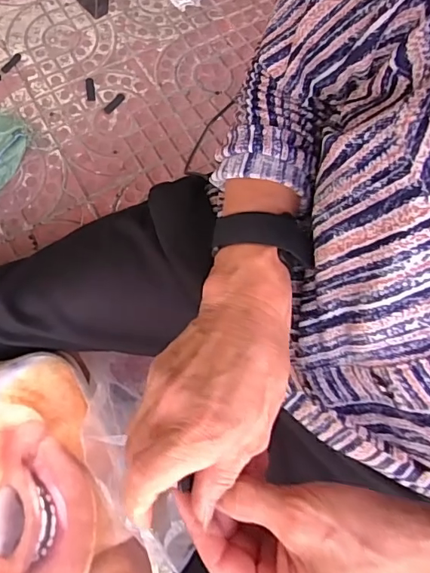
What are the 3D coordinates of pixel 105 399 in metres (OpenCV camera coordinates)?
(-0.121, 0.106, 0.503)

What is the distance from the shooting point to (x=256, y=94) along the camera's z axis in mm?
330

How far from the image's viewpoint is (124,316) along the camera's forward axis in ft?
1.640

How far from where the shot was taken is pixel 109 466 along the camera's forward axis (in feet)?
1.503

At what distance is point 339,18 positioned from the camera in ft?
0.767

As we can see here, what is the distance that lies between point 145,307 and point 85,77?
0.604 m

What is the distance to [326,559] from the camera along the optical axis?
0.984 ft

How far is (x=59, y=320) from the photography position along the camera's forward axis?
500 millimetres

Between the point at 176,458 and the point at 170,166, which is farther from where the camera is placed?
the point at 170,166

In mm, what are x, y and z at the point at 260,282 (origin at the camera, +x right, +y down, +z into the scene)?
(22, -10, 301)

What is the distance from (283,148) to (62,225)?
56.8 cm

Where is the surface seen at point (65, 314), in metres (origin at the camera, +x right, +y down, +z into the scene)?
(-0.170, 0.026, 0.498)

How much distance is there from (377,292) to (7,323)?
393mm

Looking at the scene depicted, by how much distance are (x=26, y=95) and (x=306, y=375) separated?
0.751m

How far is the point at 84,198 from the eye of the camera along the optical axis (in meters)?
0.804

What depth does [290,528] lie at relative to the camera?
30.1 cm

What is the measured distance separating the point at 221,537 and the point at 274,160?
22.7cm

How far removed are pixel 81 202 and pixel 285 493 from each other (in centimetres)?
62.5

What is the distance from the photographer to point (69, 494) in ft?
1.707
